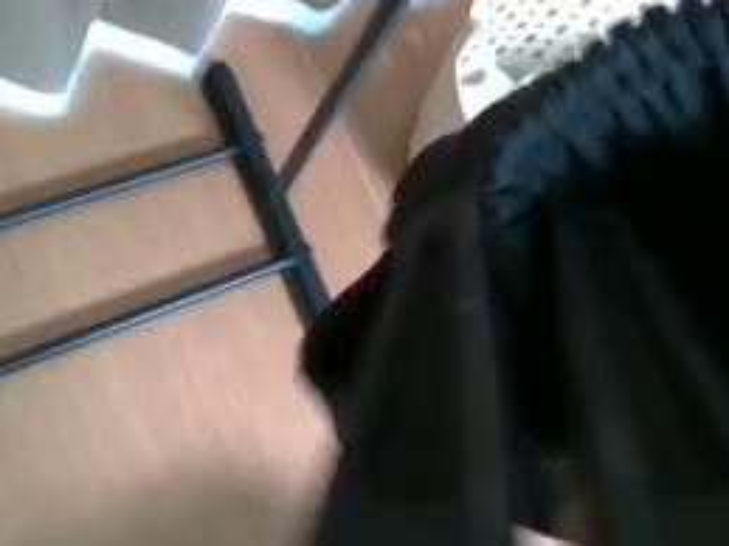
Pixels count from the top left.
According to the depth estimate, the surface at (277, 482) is 1.178 meters from the camera.
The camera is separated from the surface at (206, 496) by 1.150 meters.
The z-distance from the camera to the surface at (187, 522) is 1.136 meters.
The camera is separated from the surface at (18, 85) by 1.221 meters.
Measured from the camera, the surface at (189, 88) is 1.293 meters away.
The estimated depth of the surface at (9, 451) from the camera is 1.106 meters.
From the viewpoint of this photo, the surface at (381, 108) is 1.366 meters away.
